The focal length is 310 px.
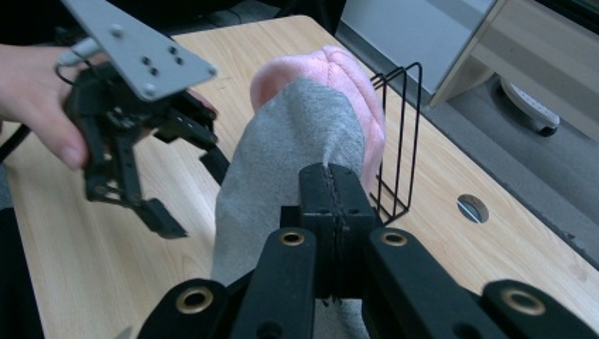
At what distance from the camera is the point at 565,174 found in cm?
145.1

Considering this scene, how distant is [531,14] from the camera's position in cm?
112.4

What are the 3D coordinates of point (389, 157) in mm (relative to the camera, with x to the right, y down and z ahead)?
(143, -19, 486)

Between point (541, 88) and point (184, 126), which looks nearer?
point (184, 126)

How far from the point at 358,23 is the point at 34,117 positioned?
5.940ft

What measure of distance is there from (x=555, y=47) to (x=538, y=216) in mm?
663

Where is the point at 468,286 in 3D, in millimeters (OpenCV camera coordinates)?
(211, 145, 379)

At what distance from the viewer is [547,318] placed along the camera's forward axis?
0.05 metres

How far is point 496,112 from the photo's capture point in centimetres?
165.7

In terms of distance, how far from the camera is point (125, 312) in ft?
0.97

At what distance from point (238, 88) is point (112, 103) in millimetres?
320

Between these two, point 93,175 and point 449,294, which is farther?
point 93,175

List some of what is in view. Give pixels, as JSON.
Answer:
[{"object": "grey cloth", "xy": [283, 170]}]

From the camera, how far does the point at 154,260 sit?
329 millimetres

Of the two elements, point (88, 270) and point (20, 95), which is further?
point (88, 270)

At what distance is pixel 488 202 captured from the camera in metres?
0.47

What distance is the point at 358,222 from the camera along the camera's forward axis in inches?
3.10

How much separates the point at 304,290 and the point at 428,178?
468 millimetres
